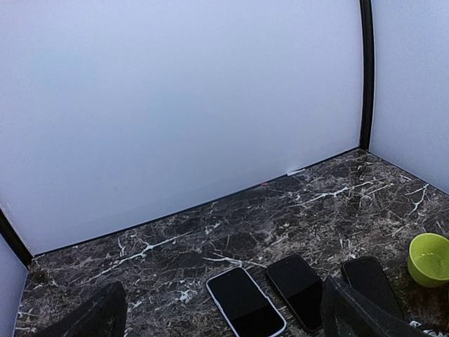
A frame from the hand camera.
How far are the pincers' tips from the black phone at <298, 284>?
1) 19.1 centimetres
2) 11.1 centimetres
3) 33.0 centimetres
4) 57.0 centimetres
3)
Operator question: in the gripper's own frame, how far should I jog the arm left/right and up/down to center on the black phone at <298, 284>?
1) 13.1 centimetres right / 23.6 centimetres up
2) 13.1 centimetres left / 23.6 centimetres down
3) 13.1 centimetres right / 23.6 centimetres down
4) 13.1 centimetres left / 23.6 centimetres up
3)
